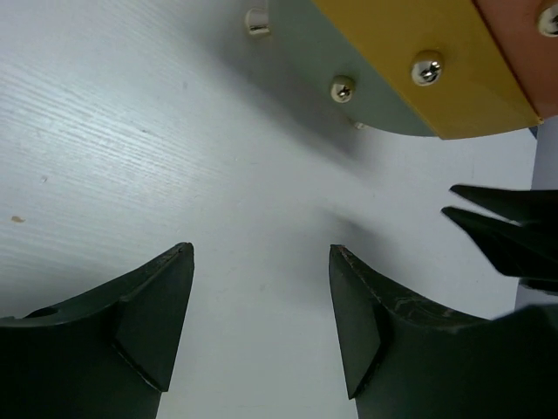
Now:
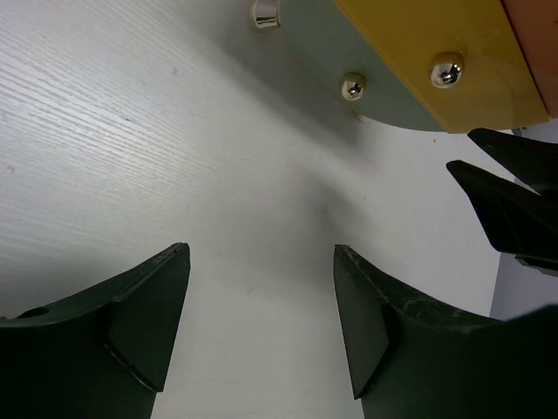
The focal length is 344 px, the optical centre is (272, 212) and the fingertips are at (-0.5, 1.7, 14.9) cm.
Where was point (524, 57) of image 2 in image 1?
[502, 54]
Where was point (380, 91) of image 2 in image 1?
[367, 92]
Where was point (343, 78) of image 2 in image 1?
[332, 81]
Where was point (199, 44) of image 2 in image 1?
[204, 58]
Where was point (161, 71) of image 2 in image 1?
[173, 86]
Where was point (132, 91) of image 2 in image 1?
[148, 105]
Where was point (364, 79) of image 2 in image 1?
[353, 82]
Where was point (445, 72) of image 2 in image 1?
[425, 69]
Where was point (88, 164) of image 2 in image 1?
[110, 172]
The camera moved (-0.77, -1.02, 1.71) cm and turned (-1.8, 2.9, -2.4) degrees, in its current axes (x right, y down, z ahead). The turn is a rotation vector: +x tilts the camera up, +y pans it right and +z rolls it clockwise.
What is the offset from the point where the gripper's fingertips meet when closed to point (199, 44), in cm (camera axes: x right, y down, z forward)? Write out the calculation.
Same point in image 1: (204, 58)
Lens distortion: small
Corrected for the turn = (204, 58) rotated by (1.8, -2.9, 2.4) degrees = (191, 40)
Parallax in x = 191 - 199 = -8 px, too small to triangulate
Depth by eye ≈ 26.2 cm
Right of the camera ≈ -5.6 cm
Down from the camera ≈ -13.0 cm
From the fingertips = (right, down, depth) - fingertips = (-5.6, -13.0, 26.2) - (-0.5, 1.7, 14.9) = (-5.1, -14.7, 11.3) cm
Between the fingers? no
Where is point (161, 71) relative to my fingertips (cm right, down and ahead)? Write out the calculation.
Same point in image 1: (173, 86)
Lens distortion: small
Corrected for the turn = (173, 86) rotated by (1.8, -2.9, 2.4) degrees = (158, 67)
Parallax in y = 67 - 71 = -4 px, too small to triangulate
Depth by eye ≈ 24.6 cm
Right of the camera = (x - centre x) · depth / focal length = (161 - 272) · 24.6 / 344 = -7.9 cm
Down from the camera = (y - centre y) · depth / focal length = (71 - 212) · 24.6 / 344 = -10.1 cm
From the fingertips = (right, down, depth) - fingertips = (-7.9, -10.1, 24.6) - (-0.5, 1.7, 14.9) = (-7.4, -11.8, 9.7) cm
Between the fingers? no
